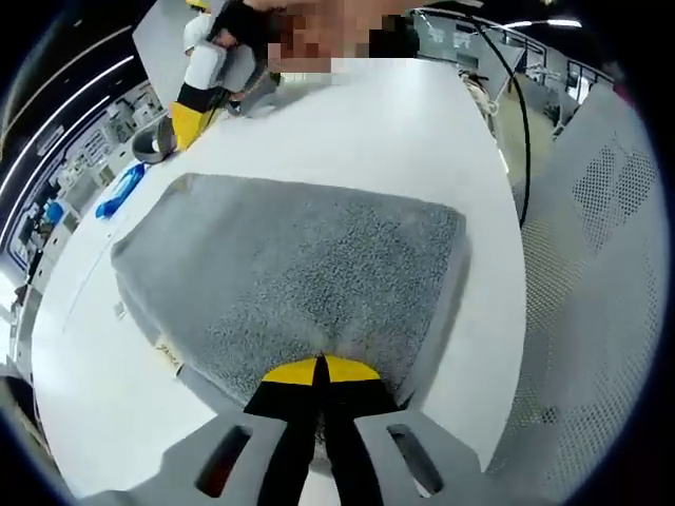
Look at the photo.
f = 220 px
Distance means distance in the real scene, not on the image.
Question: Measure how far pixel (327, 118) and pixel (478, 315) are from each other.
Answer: 357 mm

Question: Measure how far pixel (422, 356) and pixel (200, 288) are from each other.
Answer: 160 mm

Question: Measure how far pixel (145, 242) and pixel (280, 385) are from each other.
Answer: 242 mm

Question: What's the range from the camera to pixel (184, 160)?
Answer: 359 mm

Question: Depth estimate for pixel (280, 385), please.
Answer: 75 mm

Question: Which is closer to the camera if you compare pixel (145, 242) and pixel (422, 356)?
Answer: Pixel (422, 356)

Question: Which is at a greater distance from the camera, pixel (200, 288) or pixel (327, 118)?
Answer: Pixel (327, 118)

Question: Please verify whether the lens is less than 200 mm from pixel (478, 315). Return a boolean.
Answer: True

